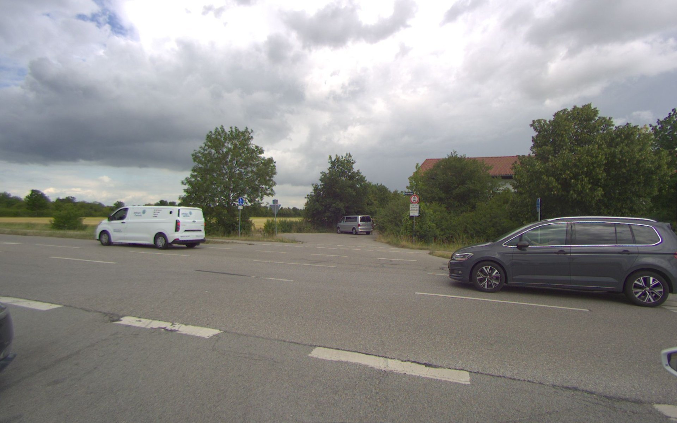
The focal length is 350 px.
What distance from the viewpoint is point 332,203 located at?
39321 mm

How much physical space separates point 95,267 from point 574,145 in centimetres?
2333

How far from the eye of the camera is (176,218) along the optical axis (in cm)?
1517

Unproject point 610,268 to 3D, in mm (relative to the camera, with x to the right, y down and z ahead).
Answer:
(5266, 1030, 6795)

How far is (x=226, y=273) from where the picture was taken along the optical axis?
8.81 meters

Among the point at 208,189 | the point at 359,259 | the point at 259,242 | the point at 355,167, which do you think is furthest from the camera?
the point at 355,167

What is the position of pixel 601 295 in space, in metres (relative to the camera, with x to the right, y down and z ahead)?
(5.40, 1.63, 7.19)

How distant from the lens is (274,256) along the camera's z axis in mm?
13080

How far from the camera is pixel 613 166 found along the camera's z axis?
59.9 ft

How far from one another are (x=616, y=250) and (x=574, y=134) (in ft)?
56.5

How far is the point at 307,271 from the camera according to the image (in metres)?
9.57

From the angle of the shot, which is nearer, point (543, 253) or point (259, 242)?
point (543, 253)

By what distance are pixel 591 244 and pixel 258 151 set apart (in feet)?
82.6

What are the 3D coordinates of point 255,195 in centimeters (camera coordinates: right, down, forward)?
(-671, -139, 2708)

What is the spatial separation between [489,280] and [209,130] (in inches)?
1003

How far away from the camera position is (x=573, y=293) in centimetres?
746

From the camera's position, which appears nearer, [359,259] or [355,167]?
[359,259]

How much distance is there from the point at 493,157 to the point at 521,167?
24623 millimetres

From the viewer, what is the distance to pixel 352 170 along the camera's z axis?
1646 inches

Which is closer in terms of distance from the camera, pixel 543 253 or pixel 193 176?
pixel 543 253

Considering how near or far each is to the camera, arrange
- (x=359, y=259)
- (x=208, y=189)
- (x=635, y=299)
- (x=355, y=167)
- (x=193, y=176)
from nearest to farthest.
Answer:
(x=635, y=299), (x=359, y=259), (x=208, y=189), (x=193, y=176), (x=355, y=167)

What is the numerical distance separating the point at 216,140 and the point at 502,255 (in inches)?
928

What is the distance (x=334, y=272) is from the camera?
31.0 ft
